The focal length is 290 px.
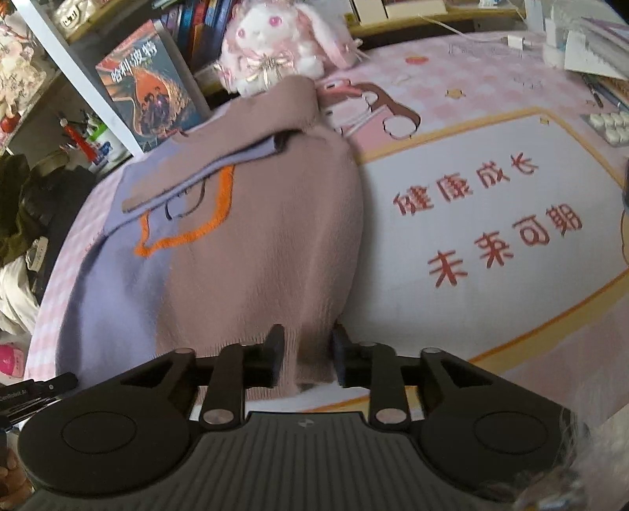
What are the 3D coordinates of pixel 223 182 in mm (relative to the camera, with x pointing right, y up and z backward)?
(-85, 84, -296)

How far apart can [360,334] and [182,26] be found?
621 millimetres

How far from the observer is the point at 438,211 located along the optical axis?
7.60 inches

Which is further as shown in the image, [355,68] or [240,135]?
[355,68]

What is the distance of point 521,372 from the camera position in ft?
0.387

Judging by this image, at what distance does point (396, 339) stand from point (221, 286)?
5.24 inches

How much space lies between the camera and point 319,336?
142 mm

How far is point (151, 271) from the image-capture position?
26.1 centimetres

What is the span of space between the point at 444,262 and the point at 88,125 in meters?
0.878

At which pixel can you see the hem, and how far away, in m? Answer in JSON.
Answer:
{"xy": [306, 353], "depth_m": 0.140}

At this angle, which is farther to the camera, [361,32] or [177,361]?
[361,32]

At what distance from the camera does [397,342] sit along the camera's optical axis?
0.157 metres

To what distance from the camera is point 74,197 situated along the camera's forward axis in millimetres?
526

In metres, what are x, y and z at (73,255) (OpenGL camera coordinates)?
(-0.420, 0.011, -0.414)

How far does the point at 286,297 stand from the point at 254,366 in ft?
0.304

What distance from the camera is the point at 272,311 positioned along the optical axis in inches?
6.82

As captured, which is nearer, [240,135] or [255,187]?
[255,187]

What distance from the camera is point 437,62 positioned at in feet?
1.049
